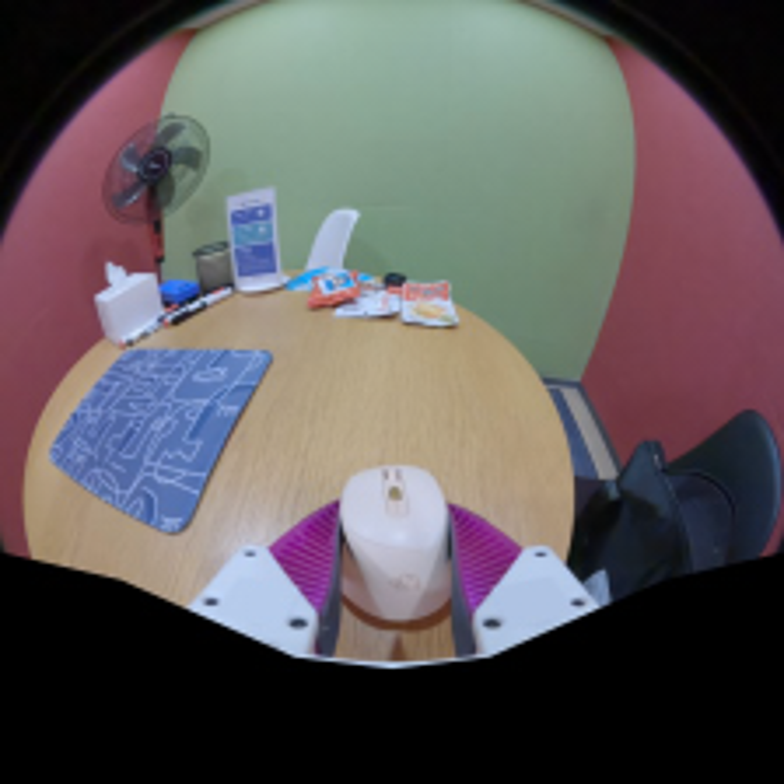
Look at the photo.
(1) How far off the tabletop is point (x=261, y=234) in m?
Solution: 0.113 m
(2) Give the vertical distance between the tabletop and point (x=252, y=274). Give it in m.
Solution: 0.037 m
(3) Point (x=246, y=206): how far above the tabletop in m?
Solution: 0.171 m
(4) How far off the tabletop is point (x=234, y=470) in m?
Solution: 0.000 m
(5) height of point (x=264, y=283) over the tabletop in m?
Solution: 0.017 m
